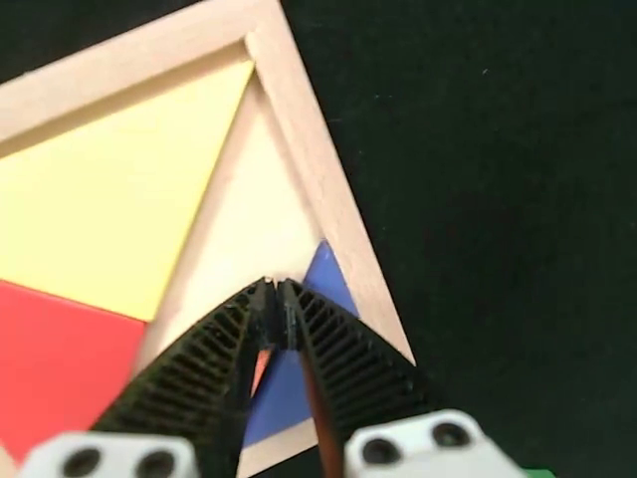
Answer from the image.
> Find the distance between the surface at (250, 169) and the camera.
124 mm
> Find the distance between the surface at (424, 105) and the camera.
125 mm
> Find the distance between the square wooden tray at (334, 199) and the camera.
126 mm
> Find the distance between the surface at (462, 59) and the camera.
124 mm
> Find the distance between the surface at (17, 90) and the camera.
107 mm
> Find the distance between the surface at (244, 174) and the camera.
124 mm
